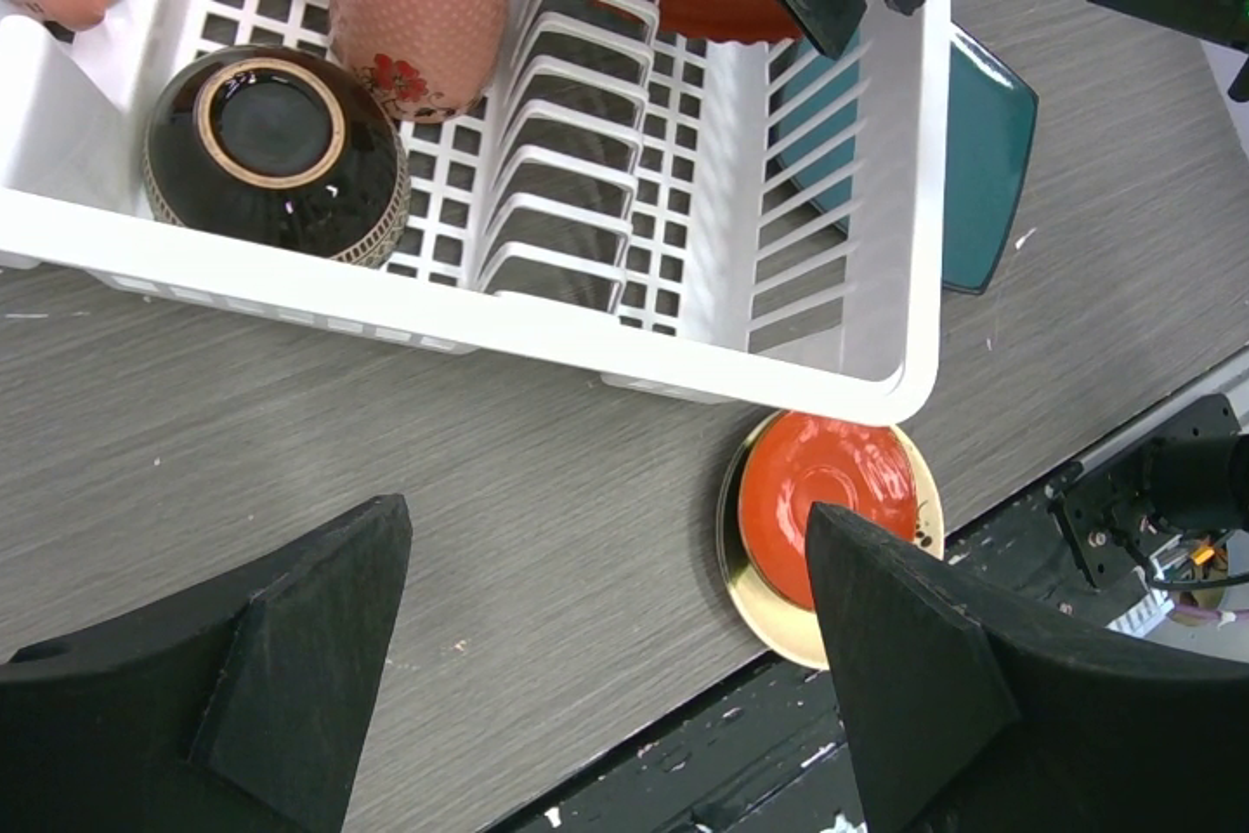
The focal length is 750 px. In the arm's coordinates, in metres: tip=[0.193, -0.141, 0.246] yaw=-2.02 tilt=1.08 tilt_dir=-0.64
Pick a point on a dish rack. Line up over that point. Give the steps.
Dish rack: at (620, 250)
Spot straight below the gripper: (447, 537)
Gap right in the picture ≈ 0.074 m
Gap up in the picture ≈ 0.141 m
Picture right, in the arm's axes = (cos(yaw), sin(yaw)) = (cos(-2.02), sin(-2.02)) = (-0.434, -0.901)
Picture up, in the arm's axes = (-sin(yaw), cos(yaw)) = (0.901, -0.434)
Move = gap right * picture right + gap up * picture up = 0.074 * (-0.434, -0.901) + 0.141 * (0.901, -0.434) = (0.095, -0.128) m
Target = tip + move = (0.193, -0.141) + (0.095, -0.128) = (0.288, -0.269) m
Length of the move = sqrt(0.095^2 + (-0.128)^2) = 0.159 m
Lined up to begin with (within 0.02 m)? 0.159 >= 0.02, so no
